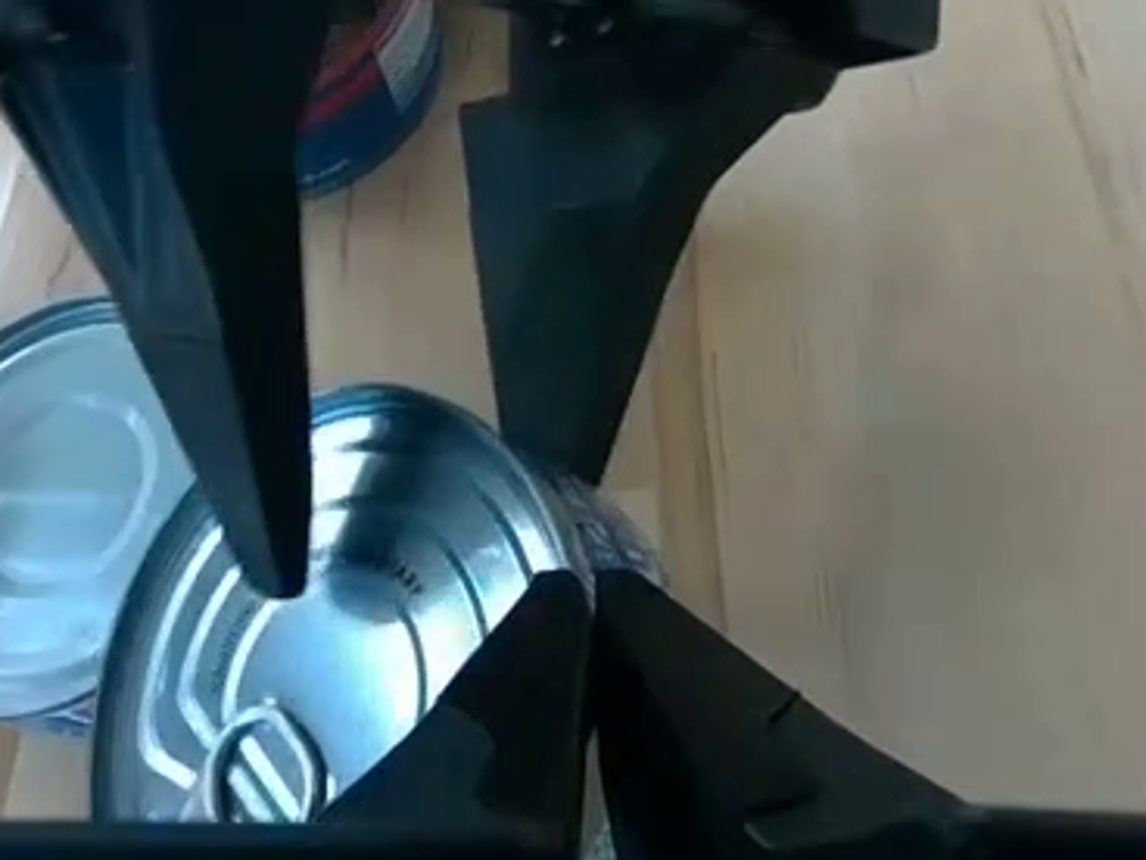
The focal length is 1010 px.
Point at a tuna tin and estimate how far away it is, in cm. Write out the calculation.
Position in the image: (263, 690)
Opposite edges: (94, 792), (499, 441)
Size in pixels = sqrt((499 - 94)^2 + (792 - 441)^2) = 536 px
Actual size ≈ 7.2 cm
Depth = focal length * actual size / size in pixels = 1010 * 7.2 / 536 = 13.6 cm
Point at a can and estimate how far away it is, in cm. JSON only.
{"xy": [29, 487], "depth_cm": 19.0}
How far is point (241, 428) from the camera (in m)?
0.12
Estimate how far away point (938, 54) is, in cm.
22.0
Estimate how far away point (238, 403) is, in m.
0.11
